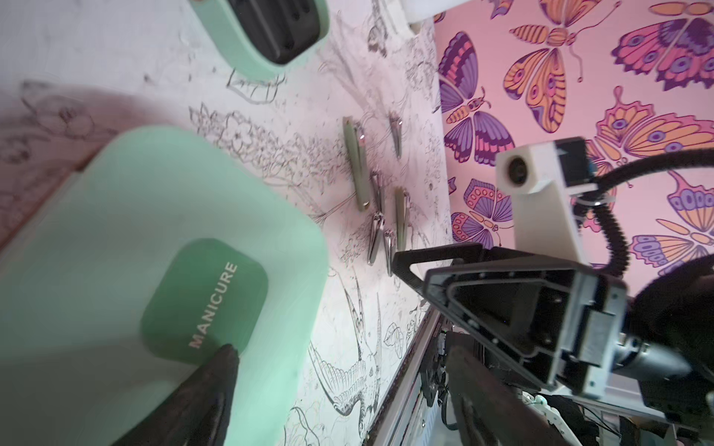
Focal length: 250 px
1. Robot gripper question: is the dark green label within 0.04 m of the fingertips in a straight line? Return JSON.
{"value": false}
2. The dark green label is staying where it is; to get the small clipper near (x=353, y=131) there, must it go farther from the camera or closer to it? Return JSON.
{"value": "closer"}
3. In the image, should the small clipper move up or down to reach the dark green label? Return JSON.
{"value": "down"}
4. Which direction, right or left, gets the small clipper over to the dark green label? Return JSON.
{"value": "left"}
